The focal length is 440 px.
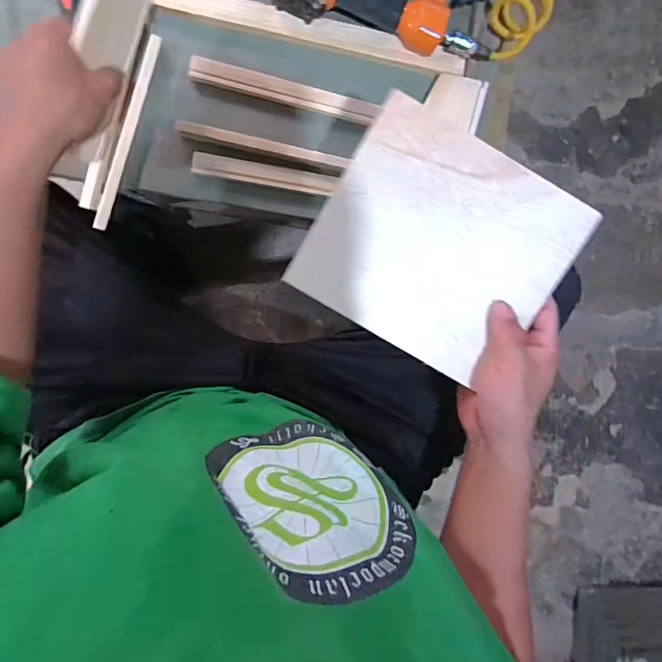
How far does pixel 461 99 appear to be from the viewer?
19.97 inches

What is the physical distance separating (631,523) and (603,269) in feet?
2.107

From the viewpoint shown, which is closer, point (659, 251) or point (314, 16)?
point (314, 16)

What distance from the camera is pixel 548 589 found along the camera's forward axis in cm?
118.7

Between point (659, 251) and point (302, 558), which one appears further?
point (659, 251)

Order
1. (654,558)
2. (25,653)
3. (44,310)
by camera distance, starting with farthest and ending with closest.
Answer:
(654,558) → (44,310) → (25,653)

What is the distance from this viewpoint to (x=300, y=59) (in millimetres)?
511

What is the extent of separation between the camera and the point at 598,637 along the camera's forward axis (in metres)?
1.123

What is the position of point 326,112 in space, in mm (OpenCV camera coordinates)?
(-6, -271, 509)

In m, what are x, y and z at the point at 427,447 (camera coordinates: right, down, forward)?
(0.108, 0.123, 0.512)

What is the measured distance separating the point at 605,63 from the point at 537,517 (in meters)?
1.175

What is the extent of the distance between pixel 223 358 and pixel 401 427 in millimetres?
222

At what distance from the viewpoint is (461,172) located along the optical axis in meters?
0.361

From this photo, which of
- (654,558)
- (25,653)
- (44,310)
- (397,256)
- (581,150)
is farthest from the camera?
(654,558)

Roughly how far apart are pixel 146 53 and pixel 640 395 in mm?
1301

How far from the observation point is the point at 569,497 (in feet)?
3.806

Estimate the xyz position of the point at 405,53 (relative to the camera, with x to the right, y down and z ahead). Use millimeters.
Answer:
(93, -349, 506)

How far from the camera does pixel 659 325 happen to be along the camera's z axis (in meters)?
1.131

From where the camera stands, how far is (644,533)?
1173 millimetres

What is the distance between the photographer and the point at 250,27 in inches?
19.36

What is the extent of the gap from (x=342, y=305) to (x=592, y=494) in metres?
1.077

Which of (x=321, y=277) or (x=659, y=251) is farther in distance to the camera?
(x=659, y=251)

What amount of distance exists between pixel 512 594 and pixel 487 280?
10.40 inches
